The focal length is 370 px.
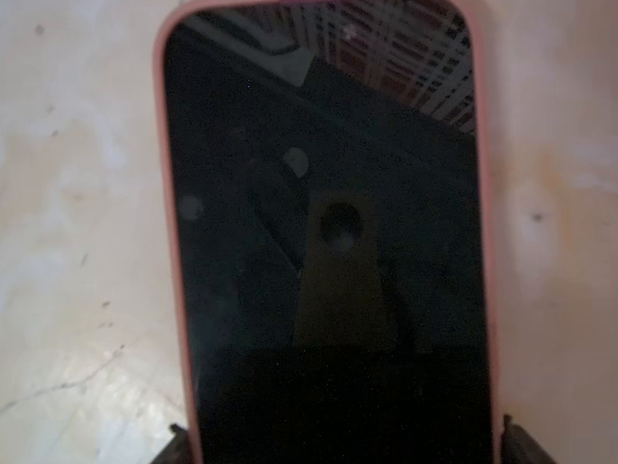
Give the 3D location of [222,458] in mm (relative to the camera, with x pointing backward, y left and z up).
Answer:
(-89, 20, -51)

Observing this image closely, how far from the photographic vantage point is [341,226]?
87 millimetres

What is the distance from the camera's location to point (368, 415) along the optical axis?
86 mm

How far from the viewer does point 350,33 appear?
8.8 cm

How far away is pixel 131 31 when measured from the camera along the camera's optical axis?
10.1 centimetres

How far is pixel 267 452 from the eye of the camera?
88mm

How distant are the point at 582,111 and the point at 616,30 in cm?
2.0

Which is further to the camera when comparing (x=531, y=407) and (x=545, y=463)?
(x=531, y=407)

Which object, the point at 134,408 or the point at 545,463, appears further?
the point at 134,408

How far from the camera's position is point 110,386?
4.08 inches

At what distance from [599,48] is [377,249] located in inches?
2.93

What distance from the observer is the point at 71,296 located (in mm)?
104

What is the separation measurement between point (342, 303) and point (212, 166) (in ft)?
0.14

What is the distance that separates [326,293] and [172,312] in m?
0.04

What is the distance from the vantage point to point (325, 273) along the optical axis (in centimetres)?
8.7

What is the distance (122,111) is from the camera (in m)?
0.10

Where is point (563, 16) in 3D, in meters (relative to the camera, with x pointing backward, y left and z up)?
(-0.089, -0.064, 0.051)

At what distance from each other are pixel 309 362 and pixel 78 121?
3.20 inches

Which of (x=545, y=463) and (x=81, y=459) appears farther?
(x=81, y=459)

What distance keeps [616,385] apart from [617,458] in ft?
0.06

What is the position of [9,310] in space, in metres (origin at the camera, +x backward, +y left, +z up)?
(-0.106, 0.077, -0.020)
